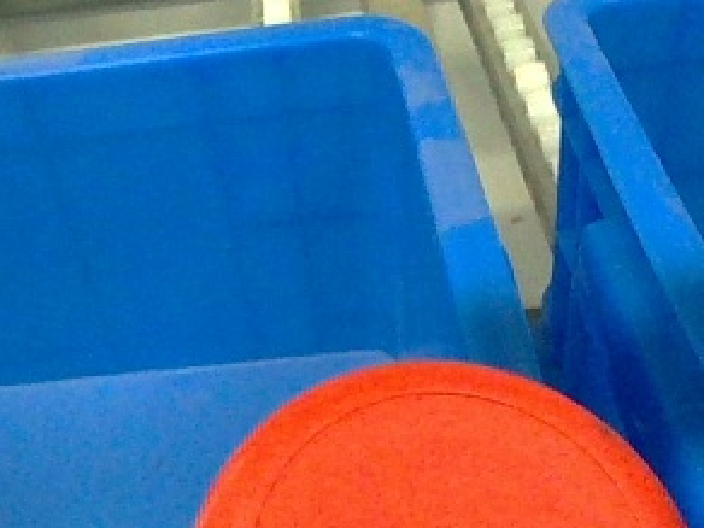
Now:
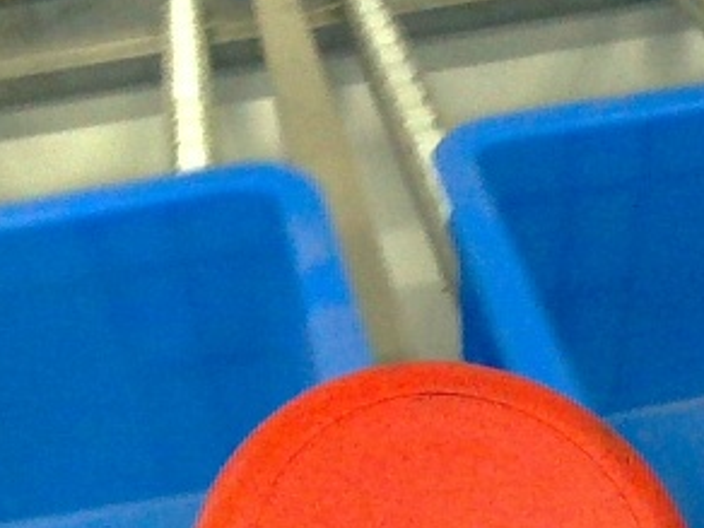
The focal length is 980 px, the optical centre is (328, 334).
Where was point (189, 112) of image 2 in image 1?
[277, 10]
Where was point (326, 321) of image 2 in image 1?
[439, 155]
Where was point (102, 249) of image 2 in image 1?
[212, 95]
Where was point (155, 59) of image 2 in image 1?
out of view
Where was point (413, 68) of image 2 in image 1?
out of view
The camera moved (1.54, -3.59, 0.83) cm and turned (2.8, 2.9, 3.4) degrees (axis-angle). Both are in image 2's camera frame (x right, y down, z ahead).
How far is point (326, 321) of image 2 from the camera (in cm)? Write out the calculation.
In image 1: (439, 155)
Lens distortion: small
With the camera's turn undone = (439, 155) rotated by (-2.8, -2.9, -3.4) degrees = (379, 200)
Shift in y = 200 - 321 = -121 px
Pixels from centre = 200 - 334 = -134 px
Depth = (focal length * move down - pixels from centre * move ahead) / shift = (980 * (-3.59) - (-134) * 0.83) / (-121) = (-3518.2 - (-111.22)) / (-121) = -3406.98 / (-121) = 28.2 cm
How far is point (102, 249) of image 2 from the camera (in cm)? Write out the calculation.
In image 1: (212, 95)
Lens distortion: small
With the camera's turn undone = (212, 95) rotated by (-2.8, -2.9, -3.4) degrees = (150, 152)
Shift in y = 152 - 249 = -97 px
Pixels from centre = 152 - 334 = -182 px
Depth = (focal length * move down - pixels from centre * move ahead) / shift = (980 * (-3.59) - (-182) * 0.83) / (-97) = (-3518.2 - (-151.06)) / (-97) = -3367.14 / (-97) = 34.7 cm
